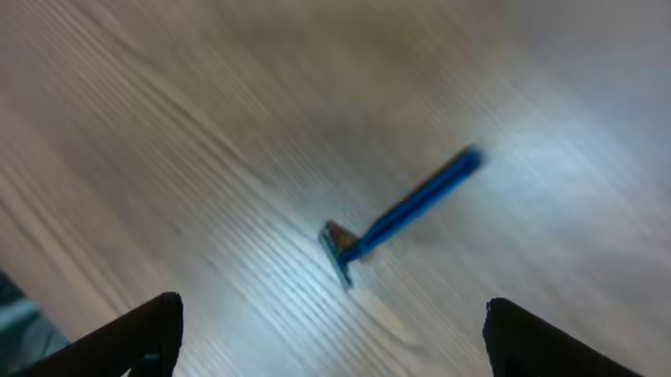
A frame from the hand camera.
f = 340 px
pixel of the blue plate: can't see any blue plate
razor position in the image: (404,214)
the spot at pixel (537,261) z distance from camera: 206 mm
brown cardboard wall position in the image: brown cardboard wall not visible
